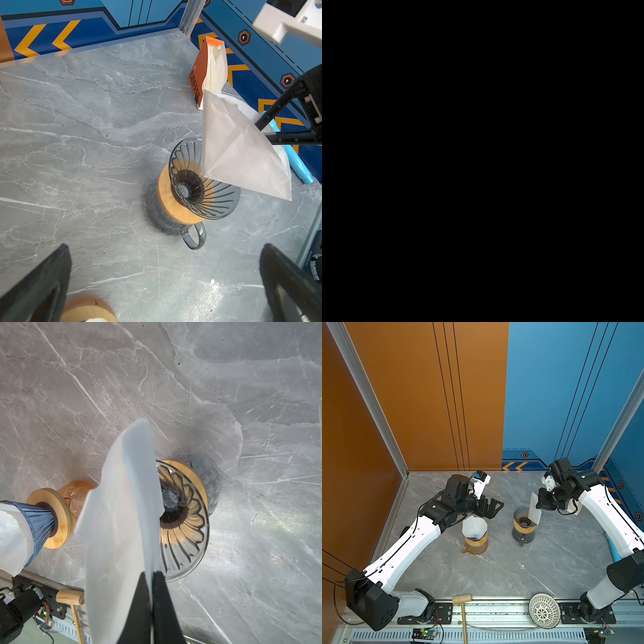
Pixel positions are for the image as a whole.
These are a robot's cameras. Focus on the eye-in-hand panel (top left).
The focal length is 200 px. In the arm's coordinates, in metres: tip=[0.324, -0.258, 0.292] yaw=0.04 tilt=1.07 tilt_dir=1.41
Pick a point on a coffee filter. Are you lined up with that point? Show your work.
Coffee filter: at (242, 154)
Where the gripper would land if lowered vertically: (107, 273)
Gap right in the picture ≈ 0.101 m
Gap up in the picture ≈ 0.093 m
Picture right, in the arm's axes = (cos(yaw), sin(yaw)) = (cos(0.04), sin(0.04)) = (0.999, 0.040)
Picture up, in the arm's axes = (-sin(yaw), cos(yaw)) = (-0.040, 0.999)
Move = gap right × picture right + gap up × picture up = 0.101 × (0.999, 0.040) + 0.093 × (-0.040, 0.999) = (0.097, 0.097) m
Target = tip + move = (0.324, -0.258) + (0.097, 0.097) = (0.421, -0.161) m
Distance to move = √(0.097² + 0.097²) = 0.137 m
Lined up (within 0.02 m)? 0.137 ≥ 0.02, so no
